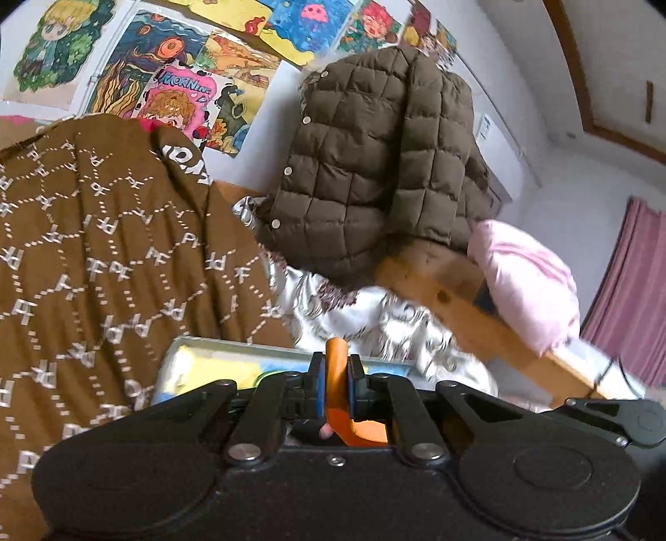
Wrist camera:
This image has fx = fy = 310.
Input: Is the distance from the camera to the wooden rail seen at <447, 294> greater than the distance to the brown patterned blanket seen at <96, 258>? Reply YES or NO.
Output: YES.
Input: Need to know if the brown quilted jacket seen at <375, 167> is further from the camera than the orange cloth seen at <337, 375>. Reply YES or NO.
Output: YES.
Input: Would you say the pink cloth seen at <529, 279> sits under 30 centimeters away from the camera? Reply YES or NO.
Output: NO.
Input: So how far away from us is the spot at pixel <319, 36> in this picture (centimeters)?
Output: About 84.1 centimeters.
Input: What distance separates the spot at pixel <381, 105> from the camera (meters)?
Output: About 0.648 meters.
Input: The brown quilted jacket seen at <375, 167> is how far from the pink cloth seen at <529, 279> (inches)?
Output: About 16.7 inches.
